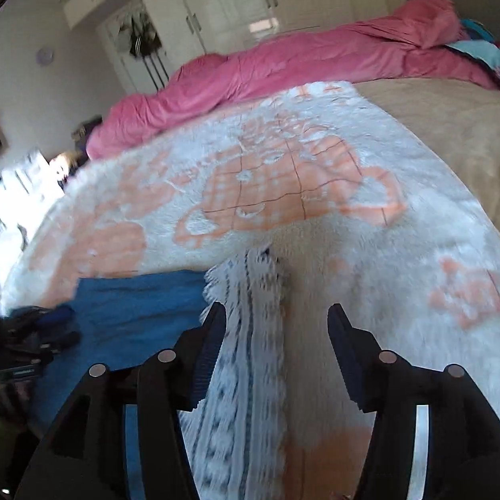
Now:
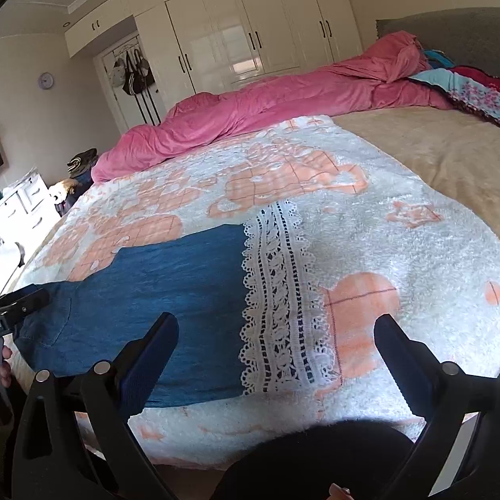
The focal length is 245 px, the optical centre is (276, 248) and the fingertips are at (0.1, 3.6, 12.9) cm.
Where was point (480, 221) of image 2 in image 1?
out of view
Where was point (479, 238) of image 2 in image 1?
out of view
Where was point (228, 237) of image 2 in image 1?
[183, 297]
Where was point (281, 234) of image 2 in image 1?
[242, 328]
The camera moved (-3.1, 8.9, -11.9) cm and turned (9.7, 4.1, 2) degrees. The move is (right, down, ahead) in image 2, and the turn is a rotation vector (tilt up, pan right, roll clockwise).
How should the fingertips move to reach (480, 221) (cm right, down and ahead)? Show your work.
Same point in image 1: out of view, so can't triangulate
Depth by eye ≈ 19.5 cm
Right of the camera ≈ 22.0 cm
Down from the camera ≈ -2.9 cm
Offset = (right, down, depth) - fingertips = (22.0, -2.9, 19.5) - (0.1, 3.6, 12.9) = (21.9, -6.5, 6.6) cm
Would the fingertips close on that exact spot? no
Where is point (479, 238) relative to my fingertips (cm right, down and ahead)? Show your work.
Same point in image 1: out of view, so can't triangulate
Depth by eye ≈ 18.3 cm
Right of the camera ≈ 20.4 cm
Down from the camera ≈ -1.0 cm
Offset = (right, down, depth) - fingertips = (20.4, -1.0, 18.3) - (0.1, 3.6, 12.9) = (20.3, -4.6, 5.4) cm
Would the fingertips close on that exact spot? no
